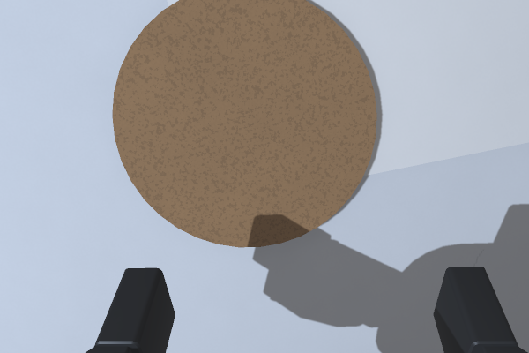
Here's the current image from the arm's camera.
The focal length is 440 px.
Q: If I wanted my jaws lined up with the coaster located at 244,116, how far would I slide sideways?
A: Left: 22mm.
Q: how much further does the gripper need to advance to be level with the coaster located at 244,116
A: Approximately 62mm.
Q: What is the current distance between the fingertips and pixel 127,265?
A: Approximately 91mm.
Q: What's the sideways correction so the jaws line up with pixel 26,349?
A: Left: 123mm.
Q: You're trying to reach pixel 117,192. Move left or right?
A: Left.
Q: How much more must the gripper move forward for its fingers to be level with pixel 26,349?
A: Approximately 23mm.
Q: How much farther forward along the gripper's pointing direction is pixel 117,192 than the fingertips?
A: Approximately 52mm.
